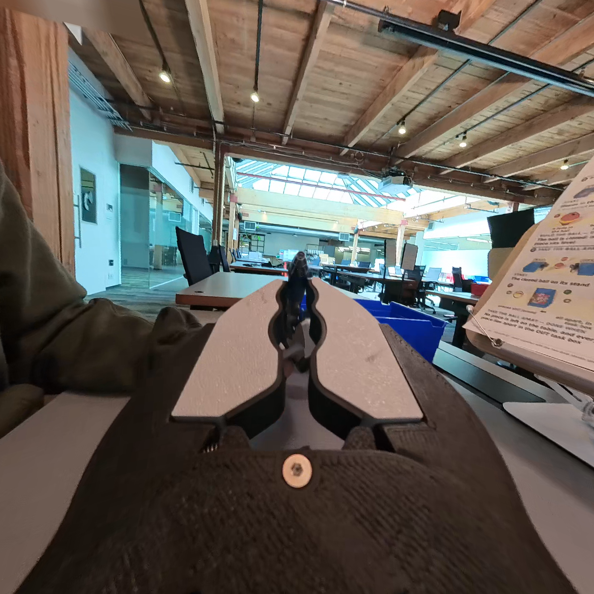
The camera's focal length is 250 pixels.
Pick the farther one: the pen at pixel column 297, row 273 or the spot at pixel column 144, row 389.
The pen at pixel column 297, row 273
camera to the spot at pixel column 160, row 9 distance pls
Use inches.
~107.1 inches
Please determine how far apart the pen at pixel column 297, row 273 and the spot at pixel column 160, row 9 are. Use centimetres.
~432.8 centimetres
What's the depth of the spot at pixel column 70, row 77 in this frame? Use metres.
~3.203 metres
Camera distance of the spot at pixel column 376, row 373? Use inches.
~3.0 inches
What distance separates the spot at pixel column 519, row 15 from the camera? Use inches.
~96.2 inches
